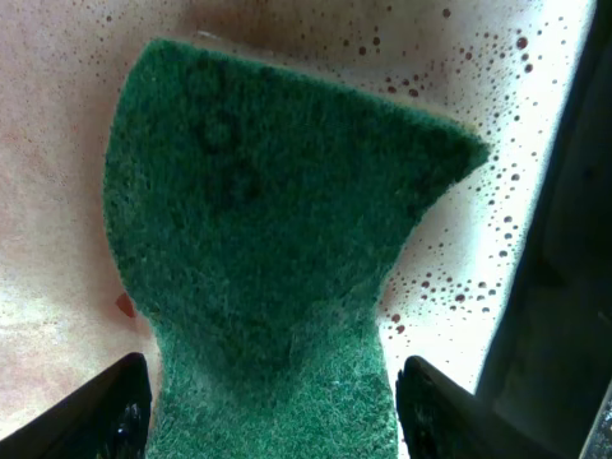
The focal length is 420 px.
(1) Sideways and up-down adjustment to point the claw at the green sponge at x=272, y=218 (metres)? Round it. Number only. Positive means right and down.
Solution: (0.00, -0.04)
